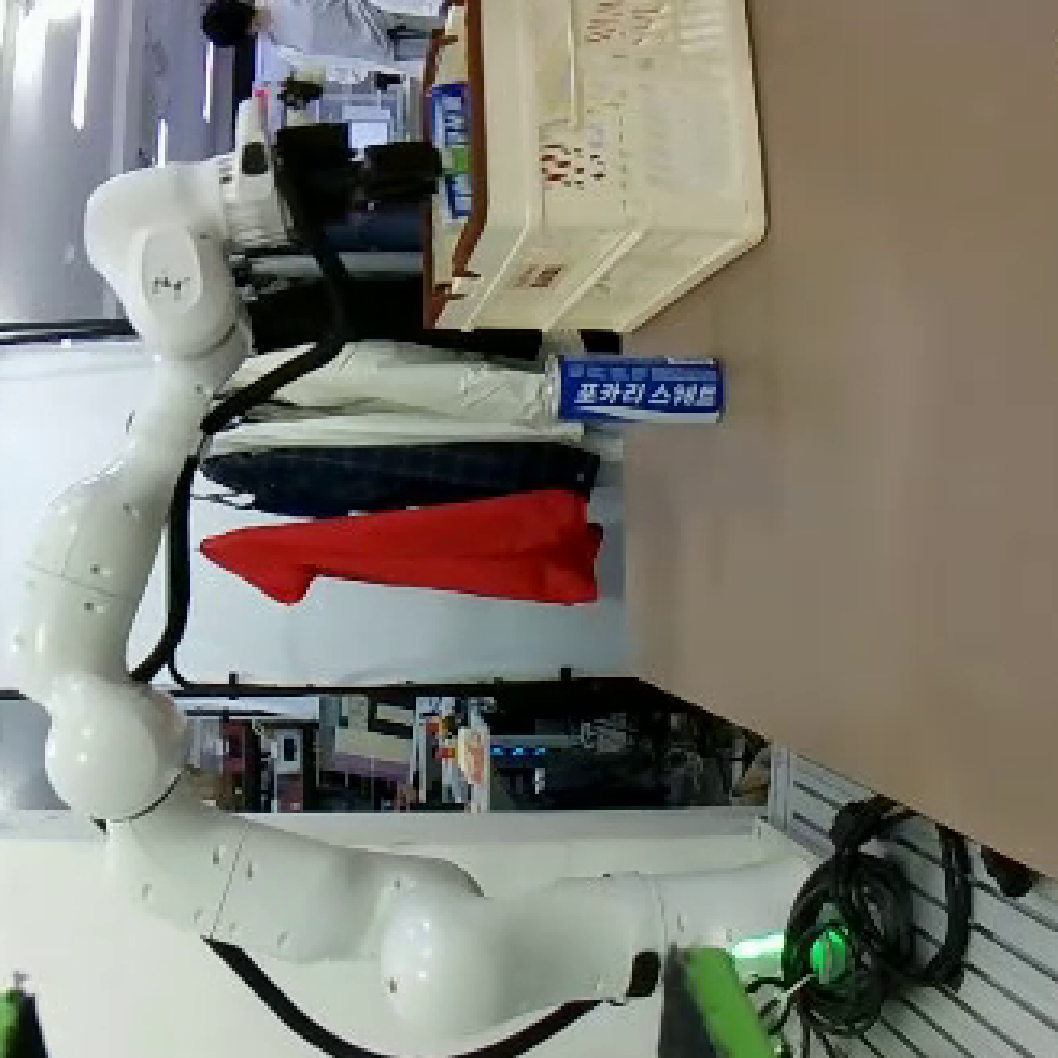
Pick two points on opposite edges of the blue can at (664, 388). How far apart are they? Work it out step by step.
Actual span ≈ 12.7 cm
Endpoints: (559, 388), (724, 388)
Span in the image = 724 - 559 = 165 px
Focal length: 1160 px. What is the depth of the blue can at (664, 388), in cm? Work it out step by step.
Distance from the camera = focal length × actual span / span in the image = 1160 × 12.7 / 165 = 89.3 cm
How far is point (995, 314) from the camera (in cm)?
46.5
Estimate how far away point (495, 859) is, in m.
2.055
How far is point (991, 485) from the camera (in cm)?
47.9
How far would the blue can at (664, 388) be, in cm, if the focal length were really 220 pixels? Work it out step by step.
Distance from the camera = focal length × actual span / span in the image = 220 × 12.7 / 165 = 16.9 cm
